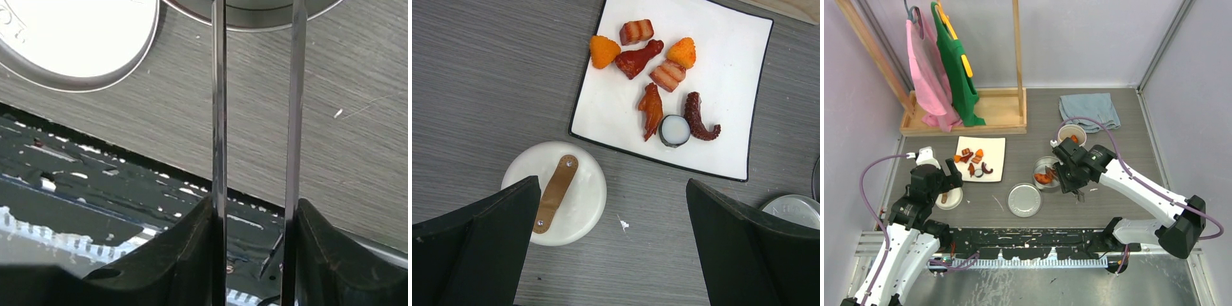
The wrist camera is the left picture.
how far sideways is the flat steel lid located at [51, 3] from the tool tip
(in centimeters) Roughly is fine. 13 cm left, roughly.
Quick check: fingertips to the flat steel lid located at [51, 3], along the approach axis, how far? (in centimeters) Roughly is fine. Roughly 15 cm.
